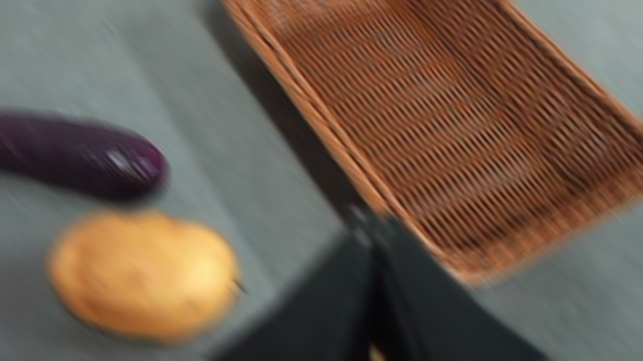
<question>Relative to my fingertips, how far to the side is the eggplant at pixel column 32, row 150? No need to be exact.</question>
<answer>left by 20 cm</answer>
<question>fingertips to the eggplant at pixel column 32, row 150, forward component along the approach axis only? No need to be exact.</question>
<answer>29 cm</answer>
